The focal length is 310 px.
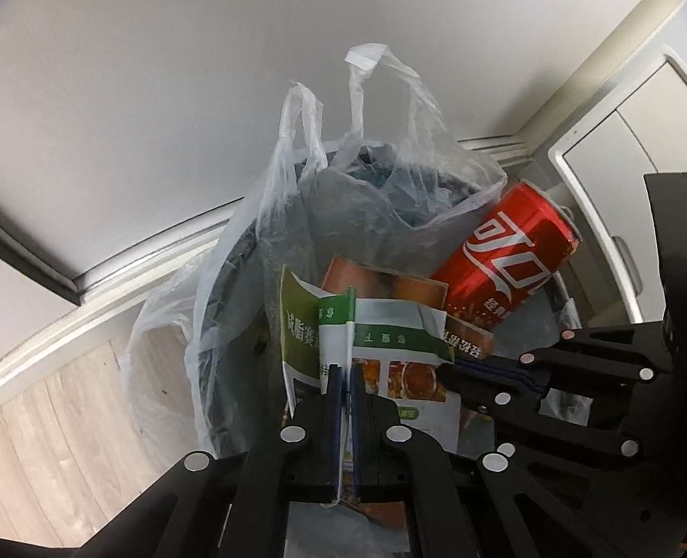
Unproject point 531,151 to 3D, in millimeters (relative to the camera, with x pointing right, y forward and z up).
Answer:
(453, 613, 317)

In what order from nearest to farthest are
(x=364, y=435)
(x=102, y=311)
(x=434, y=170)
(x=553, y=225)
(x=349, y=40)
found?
1. (x=364, y=435)
2. (x=553, y=225)
3. (x=434, y=170)
4. (x=349, y=40)
5. (x=102, y=311)

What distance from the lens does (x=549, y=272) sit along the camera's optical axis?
0.483 ft

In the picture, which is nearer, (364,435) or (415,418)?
(364,435)

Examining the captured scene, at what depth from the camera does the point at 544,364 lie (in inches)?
4.41

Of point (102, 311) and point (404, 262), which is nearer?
point (404, 262)

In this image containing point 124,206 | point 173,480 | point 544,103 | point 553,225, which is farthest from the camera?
point 544,103

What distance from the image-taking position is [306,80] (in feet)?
0.807

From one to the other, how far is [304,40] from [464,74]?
0.240 meters

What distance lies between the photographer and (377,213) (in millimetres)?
167

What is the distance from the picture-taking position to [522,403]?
0.100 meters

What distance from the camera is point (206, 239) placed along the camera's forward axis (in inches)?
14.51

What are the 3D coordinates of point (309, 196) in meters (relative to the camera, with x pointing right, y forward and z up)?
(-0.017, 0.152, 0.042)

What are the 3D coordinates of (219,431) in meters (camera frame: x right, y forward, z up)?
(-0.053, 0.112, -0.063)

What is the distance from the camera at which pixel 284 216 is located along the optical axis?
0.478ft

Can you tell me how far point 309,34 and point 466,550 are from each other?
0.980 feet

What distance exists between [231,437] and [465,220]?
0.167m

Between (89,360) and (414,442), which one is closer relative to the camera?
(414,442)

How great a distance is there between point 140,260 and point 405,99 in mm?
393

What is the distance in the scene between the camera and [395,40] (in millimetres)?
236

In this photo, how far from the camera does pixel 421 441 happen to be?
2.77 inches

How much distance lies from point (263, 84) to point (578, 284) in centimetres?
81.7

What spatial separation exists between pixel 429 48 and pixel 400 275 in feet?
0.882
